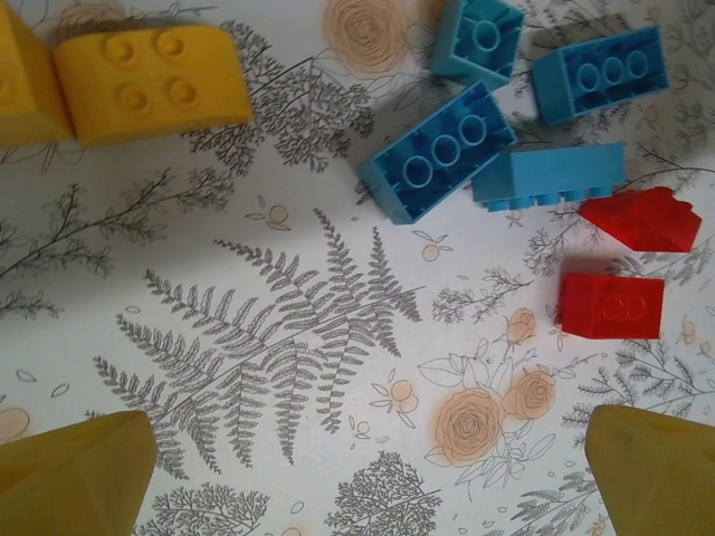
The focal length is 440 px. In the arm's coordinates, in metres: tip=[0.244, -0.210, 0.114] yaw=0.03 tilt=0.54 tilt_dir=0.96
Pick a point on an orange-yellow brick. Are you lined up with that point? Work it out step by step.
Orange-yellow brick: pixel (135, 84)
Where the gripper would land: (289, 343)
Gap right in the picture ≈ -0.054 m
Gap up in the picture ≈ 0.096 m
Picture right, in the arm's axes = (cos(yaw), sin(yaw)) = (cos(0.03), sin(0.03)) = (1.000, 0.030)
Picture up, in the arm's axes = (-sin(yaw), cos(yaw)) = (-0.030, 1.000)
Move = gap right × picture right + gap up × picture up = -0.054 × (1.000, 0.030) + 0.096 × (-0.030, 1.000) = (-0.057, 0.094) m
New position = tip + move = (0.244, -0.210) + (-0.057, 0.094) = (0.187, -0.116) m
Length of the move = √((-0.057)² + 0.094²) = 0.110 m
Lined up (within 0.02 m)? 0.110 ≥ 0.02, so no
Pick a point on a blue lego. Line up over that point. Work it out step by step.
Blue lego: pixel (582, 78)
Where the gripper would land: (289, 343)
Gap right in the picture ≈ 0.141 m
Gap up in the picture ≈ 0.122 m
Picture right, in the arm's axes = (cos(yaw), sin(yaw)) = (cos(0.03), sin(0.03)) = (1.000, 0.030)
Picture up, in the arm's axes = (-sin(yaw), cos(yaw)) = (-0.030, 1.000)
Move = gap right × picture right + gap up × picture up = 0.141 × (1.000, 0.030) + 0.122 × (-0.030, 1.000) = (0.137, 0.126) m
New position = tip + move = (0.244, -0.210) + (0.137, 0.126) = (0.381, -0.084) m
Length of the move = √(0.137² + 0.126²) = 0.186 m
Lined up before moving (within 0.02 m)? 0.186 ≥ 0.02, so no
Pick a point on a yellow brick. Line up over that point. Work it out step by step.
Yellow brick: pixel (34, 112)
Where the gripper would land: (289, 343)
Gap right in the picture ≈ -0.079 m
Gap up in the picture ≈ 0.079 m
Picture right, in the arm's axes = (cos(yaw), sin(yaw)) = (cos(0.03), sin(0.03)) = (1.000, 0.030)
Picture up, in the arm's axes = (-sin(yaw), cos(yaw)) = (-0.030, 1.000)
Move = gap right × picture right + gap up × picture up = -0.079 × (1.000, 0.030) + 0.079 × (-0.030, 1.000) = (-0.081, 0.077) m
New position = tip + move = (0.244, -0.210) + (-0.081, 0.077) = (0.163, -0.133) m
Length of the move = √((-0.081)² + 0.077²) = 0.112 m
Lined up before moving (within 0.02 m)? 0.112 ≥ 0.02, so no
